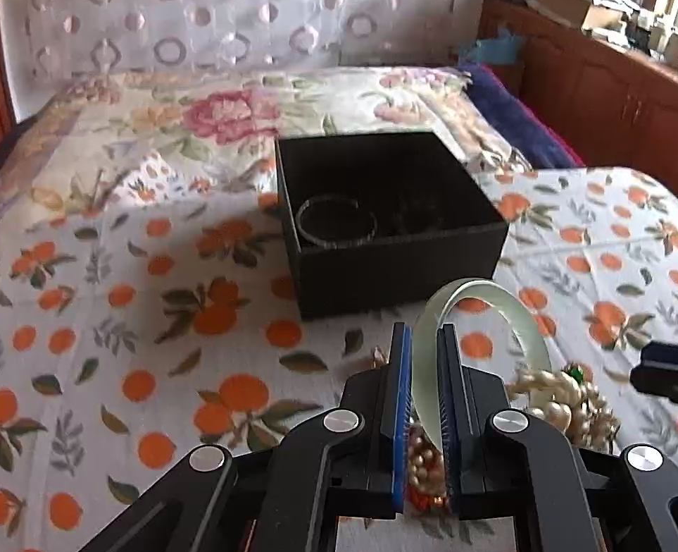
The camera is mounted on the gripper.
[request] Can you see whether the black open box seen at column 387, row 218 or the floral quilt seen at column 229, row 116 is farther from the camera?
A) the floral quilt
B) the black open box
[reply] A
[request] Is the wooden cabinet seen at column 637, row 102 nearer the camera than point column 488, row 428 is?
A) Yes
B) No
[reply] B
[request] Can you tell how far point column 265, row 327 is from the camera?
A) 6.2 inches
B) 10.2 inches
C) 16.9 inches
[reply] B
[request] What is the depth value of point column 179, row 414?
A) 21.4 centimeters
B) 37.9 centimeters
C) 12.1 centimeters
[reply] A
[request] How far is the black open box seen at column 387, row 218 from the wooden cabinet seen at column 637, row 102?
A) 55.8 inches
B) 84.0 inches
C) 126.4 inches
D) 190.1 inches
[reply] A
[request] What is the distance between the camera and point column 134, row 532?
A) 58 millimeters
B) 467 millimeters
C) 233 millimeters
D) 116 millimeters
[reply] A
